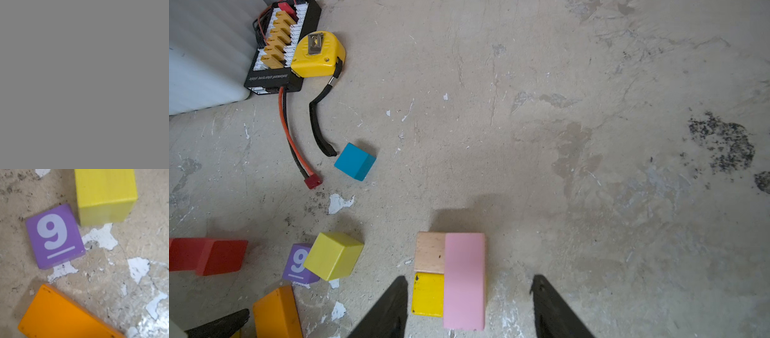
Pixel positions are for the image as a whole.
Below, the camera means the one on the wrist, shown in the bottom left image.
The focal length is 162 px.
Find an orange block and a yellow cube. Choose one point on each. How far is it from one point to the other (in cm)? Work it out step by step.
Orange block: at (73, 336), depth ≈ 8.8 cm
Yellow cube: at (104, 181), depth ≈ 8.0 cm
Gap in the image plane ≈ 7.7 cm
Depth gap = 8.8 - 8.0 = 0.8 cm
Distance = √(gap in the image plane² + depth gap²) = √(7.7² + 0.8²) = 7.7 cm
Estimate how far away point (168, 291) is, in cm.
10.0
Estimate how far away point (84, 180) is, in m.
0.081
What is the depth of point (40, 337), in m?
0.090
